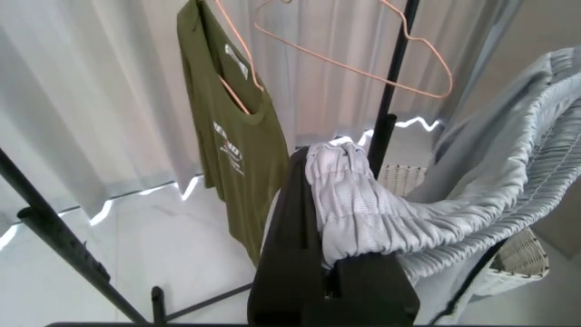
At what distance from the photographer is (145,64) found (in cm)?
107.8

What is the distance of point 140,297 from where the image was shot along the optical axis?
1.093 meters

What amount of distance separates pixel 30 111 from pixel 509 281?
1.562 metres

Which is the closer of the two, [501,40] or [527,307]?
[527,307]

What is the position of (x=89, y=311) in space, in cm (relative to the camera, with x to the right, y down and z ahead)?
(-71.8, 52.9, 105.5)

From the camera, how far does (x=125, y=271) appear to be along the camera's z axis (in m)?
1.165

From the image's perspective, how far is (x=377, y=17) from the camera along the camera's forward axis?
4.169ft

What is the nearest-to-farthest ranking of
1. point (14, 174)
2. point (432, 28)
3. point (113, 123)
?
1. point (14, 174)
2. point (113, 123)
3. point (432, 28)

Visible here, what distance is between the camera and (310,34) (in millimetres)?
1238

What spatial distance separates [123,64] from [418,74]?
1444 mm

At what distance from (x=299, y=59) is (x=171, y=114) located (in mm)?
601

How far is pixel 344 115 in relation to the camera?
1664mm

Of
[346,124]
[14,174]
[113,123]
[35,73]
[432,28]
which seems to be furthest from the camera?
[346,124]

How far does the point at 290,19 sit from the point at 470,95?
1007mm

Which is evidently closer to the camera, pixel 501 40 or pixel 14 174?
pixel 14 174

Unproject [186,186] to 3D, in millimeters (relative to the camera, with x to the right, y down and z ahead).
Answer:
(-505, 108, 1466)

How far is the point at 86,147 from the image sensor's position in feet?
3.980

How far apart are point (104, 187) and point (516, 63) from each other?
1.936m

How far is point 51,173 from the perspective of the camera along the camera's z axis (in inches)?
45.80

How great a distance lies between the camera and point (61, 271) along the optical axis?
1157mm

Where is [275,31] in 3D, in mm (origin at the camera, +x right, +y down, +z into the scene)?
(-49, -527, 1156)

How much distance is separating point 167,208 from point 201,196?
16.7 cm

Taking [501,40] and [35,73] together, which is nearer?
[35,73]
